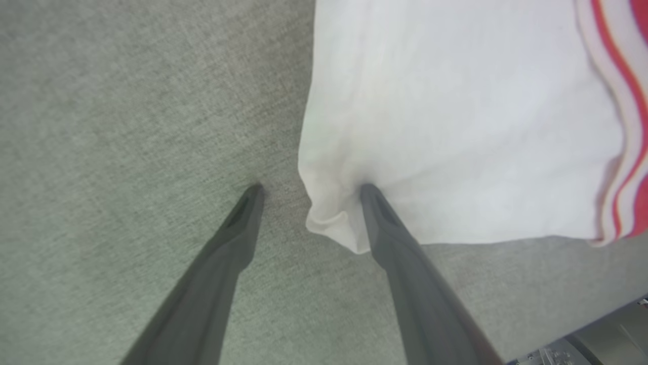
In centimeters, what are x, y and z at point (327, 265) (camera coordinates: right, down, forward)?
(0.2, 3.8, 10.5)

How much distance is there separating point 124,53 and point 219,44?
3.3 cm

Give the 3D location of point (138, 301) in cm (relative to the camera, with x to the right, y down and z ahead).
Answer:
(-8.5, 5.9, 11.1)

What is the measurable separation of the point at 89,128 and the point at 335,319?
5.01 inches

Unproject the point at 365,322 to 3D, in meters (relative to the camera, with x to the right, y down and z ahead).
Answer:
(0.021, 0.070, 0.116)

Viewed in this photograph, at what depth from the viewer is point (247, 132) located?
8.5cm

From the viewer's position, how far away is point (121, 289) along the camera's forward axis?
0.109 metres

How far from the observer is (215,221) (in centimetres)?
9.6

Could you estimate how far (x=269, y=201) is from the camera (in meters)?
0.094

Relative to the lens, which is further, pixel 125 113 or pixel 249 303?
pixel 249 303

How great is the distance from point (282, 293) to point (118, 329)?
0.087 metres

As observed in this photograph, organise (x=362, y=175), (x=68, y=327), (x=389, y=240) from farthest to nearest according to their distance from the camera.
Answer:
(x=68, y=327) → (x=362, y=175) → (x=389, y=240)

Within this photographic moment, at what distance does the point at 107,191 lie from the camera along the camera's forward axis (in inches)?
3.68

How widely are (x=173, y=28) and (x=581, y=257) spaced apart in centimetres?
19.5

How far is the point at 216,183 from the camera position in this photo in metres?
0.091

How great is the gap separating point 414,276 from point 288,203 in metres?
0.050

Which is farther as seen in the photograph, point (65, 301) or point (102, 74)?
point (65, 301)

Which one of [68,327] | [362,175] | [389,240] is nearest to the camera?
[389,240]

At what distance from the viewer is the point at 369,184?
3.87 inches

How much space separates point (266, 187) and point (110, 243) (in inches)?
2.87

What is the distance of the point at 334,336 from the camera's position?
119mm

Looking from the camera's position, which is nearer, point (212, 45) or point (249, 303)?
point (212, 45)

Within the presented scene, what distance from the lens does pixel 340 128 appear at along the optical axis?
88 mm
